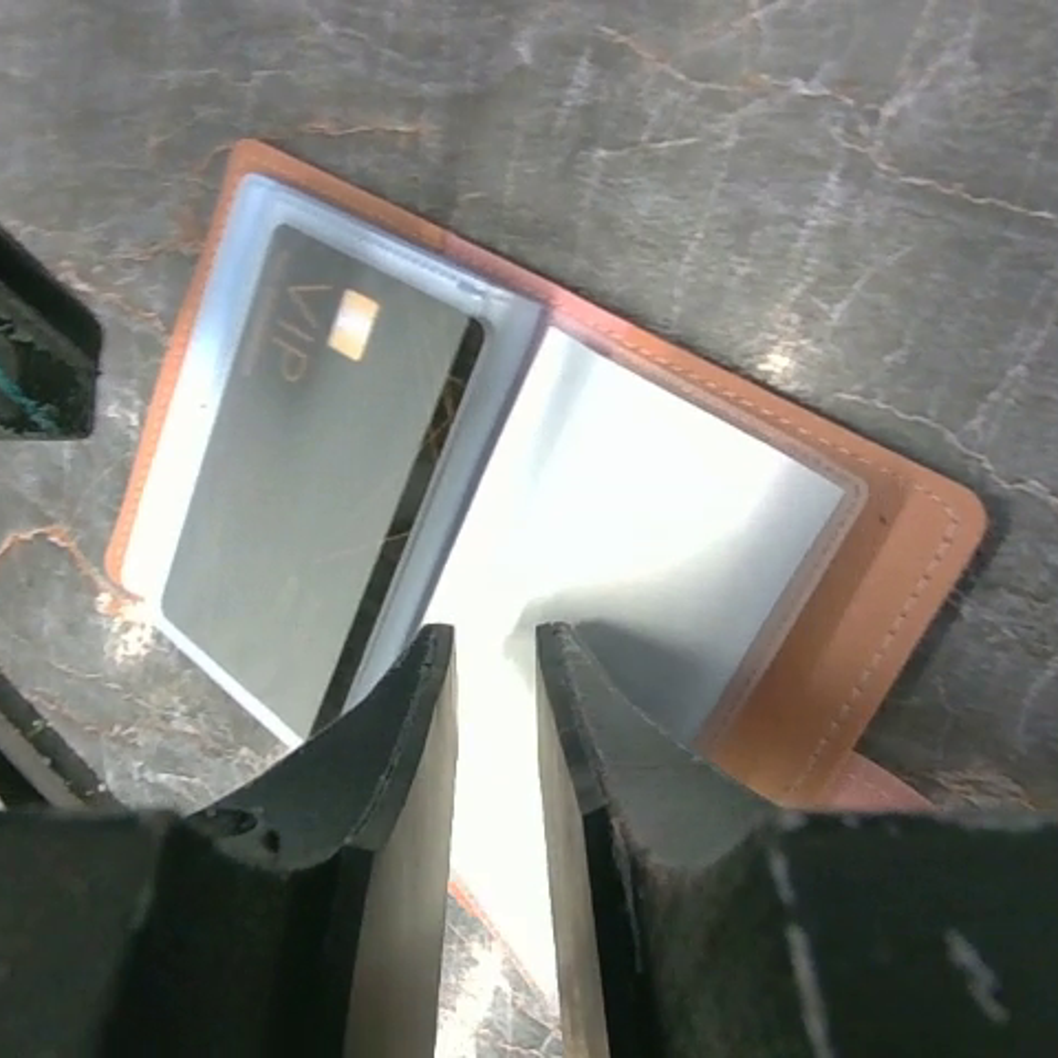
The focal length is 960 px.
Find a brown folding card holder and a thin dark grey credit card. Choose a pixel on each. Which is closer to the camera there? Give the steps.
Brown folding card holder: pixel (779, 737), depth ≈ 13.9 cm
Thin dark grey credit card: pixel (355, 353), depth ≈ 16.9 cm
Comparison: 13.9 < 16.9
Answer: brown folding card holder
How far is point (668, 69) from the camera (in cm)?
14.7
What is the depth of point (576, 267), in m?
0.16
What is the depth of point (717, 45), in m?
0.14
